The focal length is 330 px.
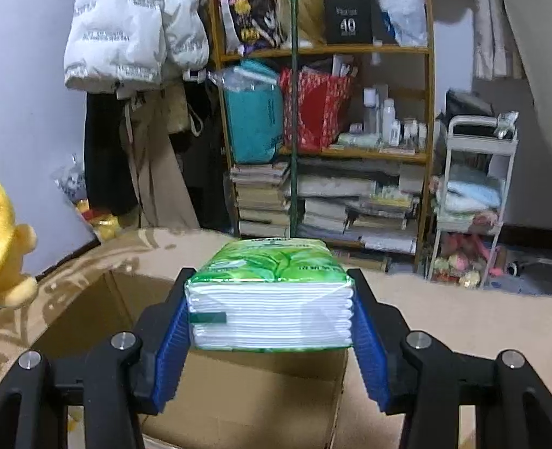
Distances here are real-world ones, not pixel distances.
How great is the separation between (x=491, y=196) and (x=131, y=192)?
1.185 meters

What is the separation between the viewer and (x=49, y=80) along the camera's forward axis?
0.968 meters

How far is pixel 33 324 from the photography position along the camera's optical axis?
39.6 centimetres

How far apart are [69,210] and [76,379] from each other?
1369 millimetres

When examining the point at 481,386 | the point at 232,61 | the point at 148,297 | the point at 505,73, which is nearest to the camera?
the point at 481,386

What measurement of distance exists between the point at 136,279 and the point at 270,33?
0.940 metres

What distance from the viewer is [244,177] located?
3.732 feet

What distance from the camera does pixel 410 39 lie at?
30.83 inches

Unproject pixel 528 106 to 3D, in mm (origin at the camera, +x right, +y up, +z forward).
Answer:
(925, 400, 896)

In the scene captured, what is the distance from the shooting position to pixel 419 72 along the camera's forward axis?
1018mm

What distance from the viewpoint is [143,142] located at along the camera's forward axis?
42.64 inches

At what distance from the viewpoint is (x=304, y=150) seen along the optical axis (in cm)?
103.0

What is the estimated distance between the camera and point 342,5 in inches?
31.87

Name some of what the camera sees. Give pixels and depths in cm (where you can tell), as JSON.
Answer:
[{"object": "white trolley", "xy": [478, 189], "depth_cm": 82.4}, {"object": "beige patterned blanket", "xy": [543, 351]}, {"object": "open cardboard box", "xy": [251, 421], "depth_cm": 28.0}]

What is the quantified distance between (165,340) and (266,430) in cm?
25.3

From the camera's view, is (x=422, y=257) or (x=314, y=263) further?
(x=422, y=257)

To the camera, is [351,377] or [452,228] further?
[452,228]

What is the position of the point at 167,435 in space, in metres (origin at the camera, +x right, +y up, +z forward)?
(-0.102, -0.205, 0.261)
